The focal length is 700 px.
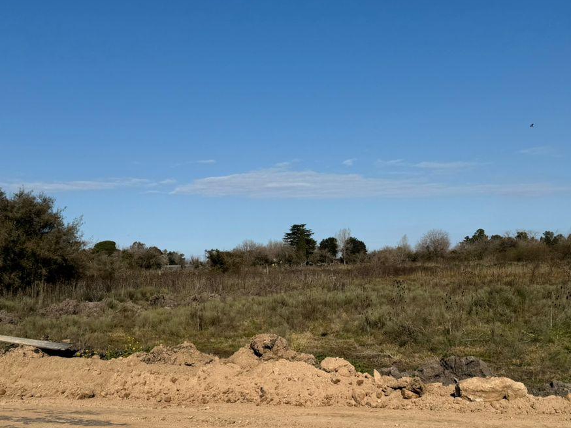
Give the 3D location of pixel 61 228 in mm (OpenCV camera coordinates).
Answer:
(-10710, 723, 33617)

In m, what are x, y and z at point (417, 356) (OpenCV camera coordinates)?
(3.21, 3.49, 16.70)

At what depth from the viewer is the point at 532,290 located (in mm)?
25101

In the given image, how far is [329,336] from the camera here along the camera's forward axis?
19.9m

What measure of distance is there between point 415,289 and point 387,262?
78.7ft

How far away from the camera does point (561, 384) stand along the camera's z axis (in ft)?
38.2

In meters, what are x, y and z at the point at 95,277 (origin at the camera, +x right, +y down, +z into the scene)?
(-9.54, 3.25, 35.17)

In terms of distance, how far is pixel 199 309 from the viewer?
79.1 ft

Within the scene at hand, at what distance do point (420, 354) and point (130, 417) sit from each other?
364 inches

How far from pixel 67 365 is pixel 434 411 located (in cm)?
652

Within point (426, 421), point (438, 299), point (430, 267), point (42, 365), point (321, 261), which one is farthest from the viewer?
point (321, 261)

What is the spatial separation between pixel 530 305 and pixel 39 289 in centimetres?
2120

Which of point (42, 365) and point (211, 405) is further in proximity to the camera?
point (42, 365)

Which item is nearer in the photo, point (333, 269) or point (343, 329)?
point (343, 329)

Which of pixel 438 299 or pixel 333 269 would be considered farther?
pixel 333 269

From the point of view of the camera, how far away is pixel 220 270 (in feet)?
162

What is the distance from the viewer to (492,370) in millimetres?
14559

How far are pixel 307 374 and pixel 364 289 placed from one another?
1883 centimetres

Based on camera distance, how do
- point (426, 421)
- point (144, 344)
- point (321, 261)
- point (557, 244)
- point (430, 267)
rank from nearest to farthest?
point (426, 421) → point (144, 344) → point (430, 267) → point (557, 244) → point (321, 261)

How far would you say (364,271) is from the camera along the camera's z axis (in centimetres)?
4355

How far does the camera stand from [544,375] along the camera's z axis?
46.4 feet

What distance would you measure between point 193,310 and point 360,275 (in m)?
18.4

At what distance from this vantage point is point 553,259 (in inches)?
1844
